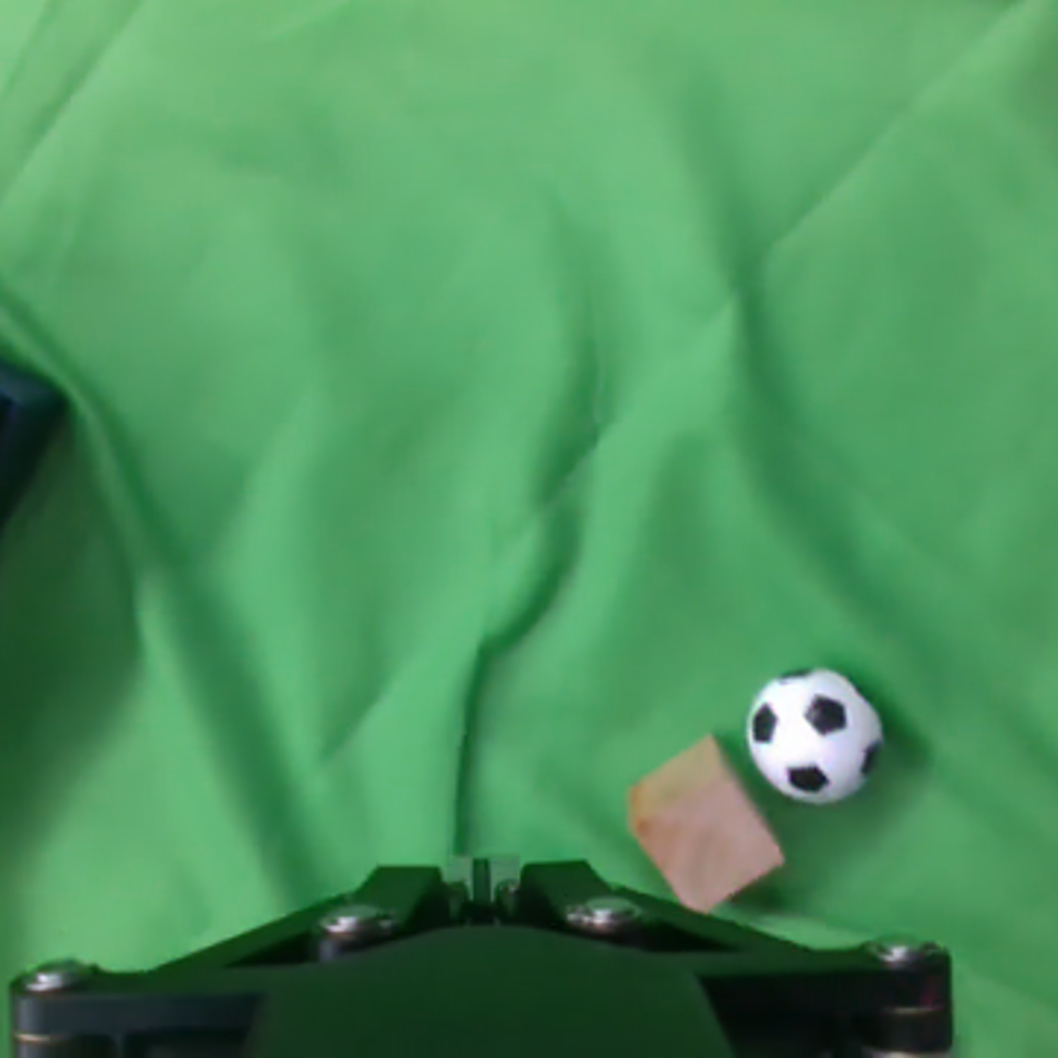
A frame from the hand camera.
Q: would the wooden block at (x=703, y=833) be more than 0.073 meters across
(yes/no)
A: no
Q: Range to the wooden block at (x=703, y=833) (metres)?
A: 0.354
